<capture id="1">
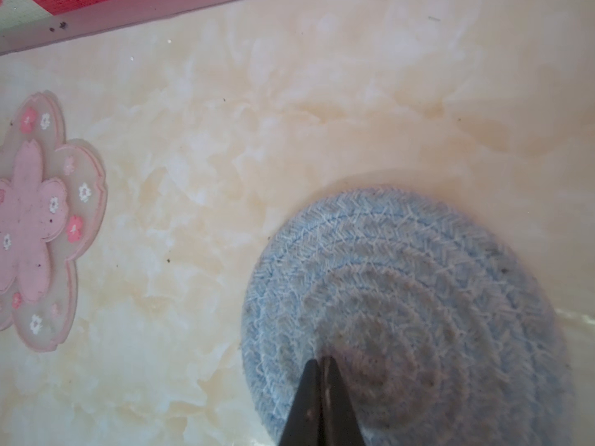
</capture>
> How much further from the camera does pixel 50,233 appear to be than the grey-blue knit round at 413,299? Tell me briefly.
Pixel 50,233 is 4.0 inches farther back.
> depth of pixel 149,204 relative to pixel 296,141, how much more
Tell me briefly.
Estimated 1.4 inches.
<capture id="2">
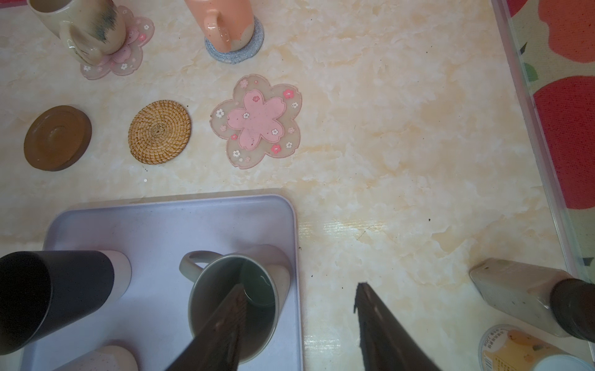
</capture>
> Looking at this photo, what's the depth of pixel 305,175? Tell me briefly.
The depth is 12.4 inches.
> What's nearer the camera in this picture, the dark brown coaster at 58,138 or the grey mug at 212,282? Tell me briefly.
The closer one is the grey mug.
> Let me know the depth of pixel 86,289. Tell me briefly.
Roughly 9.1 inches from the viewpoint.
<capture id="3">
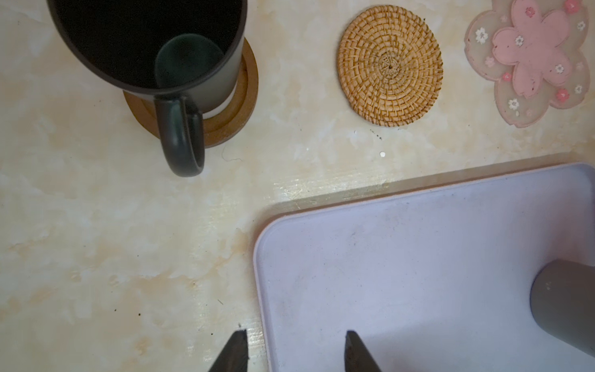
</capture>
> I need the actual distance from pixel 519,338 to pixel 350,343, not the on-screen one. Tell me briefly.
About 12.5 inches.
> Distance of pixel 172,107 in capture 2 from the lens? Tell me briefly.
Close to 14.0 inches.
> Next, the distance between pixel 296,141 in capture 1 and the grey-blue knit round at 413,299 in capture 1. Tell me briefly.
It comes to 2.8 inches.
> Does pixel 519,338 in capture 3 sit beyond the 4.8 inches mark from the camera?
yes
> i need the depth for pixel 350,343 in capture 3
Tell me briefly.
3.3 inches or so.
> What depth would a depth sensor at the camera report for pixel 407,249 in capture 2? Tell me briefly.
11.1 inches or so.
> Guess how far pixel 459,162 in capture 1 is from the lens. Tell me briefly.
3.4 inches or so.
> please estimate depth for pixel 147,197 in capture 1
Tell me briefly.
That's 6.0 inches.
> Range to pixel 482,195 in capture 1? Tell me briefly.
It's about 3.3 inches away.
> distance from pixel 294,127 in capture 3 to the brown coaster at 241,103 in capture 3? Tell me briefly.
Roughly 2.0 inches.
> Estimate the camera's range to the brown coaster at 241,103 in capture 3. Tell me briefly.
It's about 9.2 inches away.
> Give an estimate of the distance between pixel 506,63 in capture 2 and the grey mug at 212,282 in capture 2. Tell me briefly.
Close to 19.8 inches.
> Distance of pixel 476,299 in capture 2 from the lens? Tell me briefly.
It's 10.4 inches away.
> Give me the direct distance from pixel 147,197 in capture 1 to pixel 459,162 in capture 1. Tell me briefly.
Approximately 5.8 inches.
